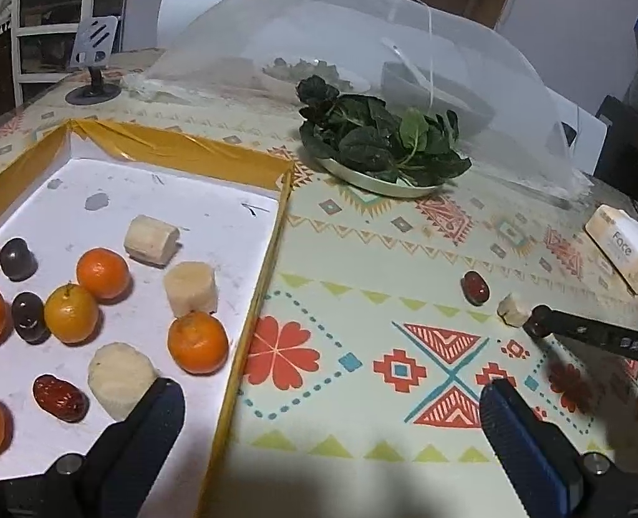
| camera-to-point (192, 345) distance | 18.5 centimetres. |
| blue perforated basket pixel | Can't see any blue perforated basket. |
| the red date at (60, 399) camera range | 14.9 centimetres. |
